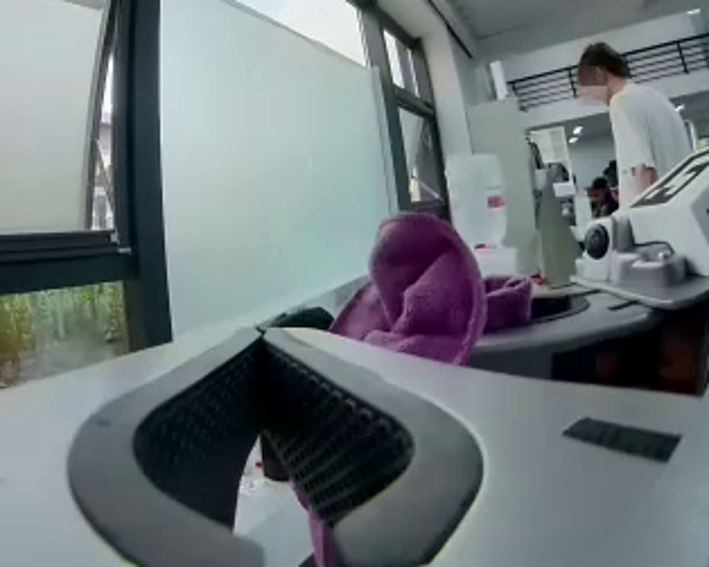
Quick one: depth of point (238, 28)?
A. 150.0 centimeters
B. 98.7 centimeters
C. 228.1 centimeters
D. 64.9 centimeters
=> B. 98.7 centimeters
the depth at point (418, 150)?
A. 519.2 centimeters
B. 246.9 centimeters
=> B. 246.9 centimeters
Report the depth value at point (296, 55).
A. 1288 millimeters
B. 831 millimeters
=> A. 1288 millimeters
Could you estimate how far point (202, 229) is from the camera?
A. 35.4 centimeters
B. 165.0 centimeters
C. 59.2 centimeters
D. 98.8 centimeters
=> D. 98.8 centimeters
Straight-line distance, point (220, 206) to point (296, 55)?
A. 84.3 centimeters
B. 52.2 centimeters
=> A. 84.3 centimeters
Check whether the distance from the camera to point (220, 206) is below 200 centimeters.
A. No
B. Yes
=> B. Yes
